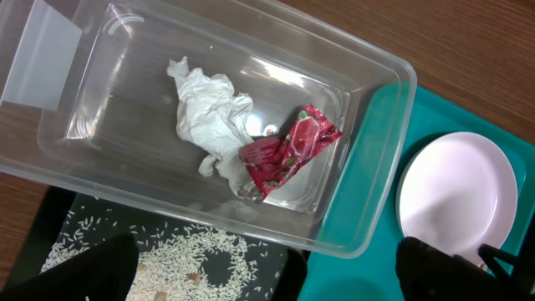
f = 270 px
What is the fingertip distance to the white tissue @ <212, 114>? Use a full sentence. The Euclidean distance from the gripper fingertips to the white tissue @ <212, 114> is 7 inches.
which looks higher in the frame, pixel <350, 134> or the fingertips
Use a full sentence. In the frame, pixel <350, 134> appears higher than the fingertips.
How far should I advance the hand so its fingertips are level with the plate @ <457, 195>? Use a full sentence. The approach-axis offset between the TCP and the plate @ <457, 195> is 9 inches.
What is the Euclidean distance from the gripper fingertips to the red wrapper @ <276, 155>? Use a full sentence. The straight-line distance between the gripper tips and the red wrapper @ <276, 155> is 8 inches.
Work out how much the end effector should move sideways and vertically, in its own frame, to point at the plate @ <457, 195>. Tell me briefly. Go 10 inches to the right and 6 inches down.
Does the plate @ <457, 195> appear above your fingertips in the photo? Yes.
